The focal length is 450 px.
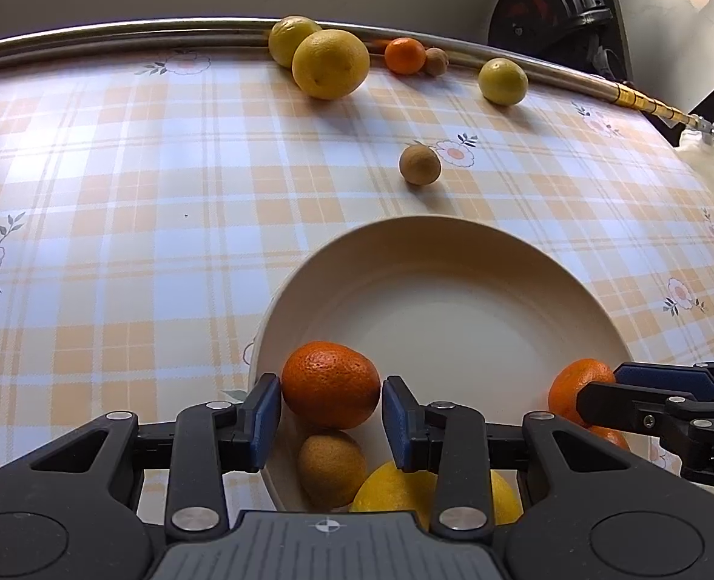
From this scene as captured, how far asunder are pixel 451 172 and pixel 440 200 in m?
0.034

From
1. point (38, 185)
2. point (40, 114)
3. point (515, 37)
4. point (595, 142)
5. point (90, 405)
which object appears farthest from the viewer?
point (515, 37)

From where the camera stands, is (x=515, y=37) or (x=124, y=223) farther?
(x=515, y=37)

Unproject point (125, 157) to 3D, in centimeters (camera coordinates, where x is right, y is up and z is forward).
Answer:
(-14.4, 8.2, 24.8)

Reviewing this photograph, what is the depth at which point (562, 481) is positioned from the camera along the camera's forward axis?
0.068 metres

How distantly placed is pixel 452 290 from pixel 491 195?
0.102 m

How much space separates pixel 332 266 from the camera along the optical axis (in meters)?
0.208

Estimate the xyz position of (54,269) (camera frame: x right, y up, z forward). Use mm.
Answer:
(-153, 9, 194)

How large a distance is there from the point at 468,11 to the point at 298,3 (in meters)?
0.592

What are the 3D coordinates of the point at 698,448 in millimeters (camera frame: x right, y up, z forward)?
(117, -54, 115)

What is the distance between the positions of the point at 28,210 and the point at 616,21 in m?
1.244

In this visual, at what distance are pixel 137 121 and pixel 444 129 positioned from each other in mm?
232

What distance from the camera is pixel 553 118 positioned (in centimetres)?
41.0

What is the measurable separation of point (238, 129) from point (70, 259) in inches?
5.65

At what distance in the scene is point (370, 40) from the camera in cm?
37.9

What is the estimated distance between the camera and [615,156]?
1.324 ft

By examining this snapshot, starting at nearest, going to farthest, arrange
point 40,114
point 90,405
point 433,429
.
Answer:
point 433,429, point 90,405, point 40,114

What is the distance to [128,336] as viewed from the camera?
0.187 metres

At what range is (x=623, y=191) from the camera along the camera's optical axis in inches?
14.40

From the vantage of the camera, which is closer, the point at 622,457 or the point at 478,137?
the point at 622,457

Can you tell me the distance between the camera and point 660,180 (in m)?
0.407

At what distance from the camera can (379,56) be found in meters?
0.397

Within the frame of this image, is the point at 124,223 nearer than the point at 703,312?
Yes
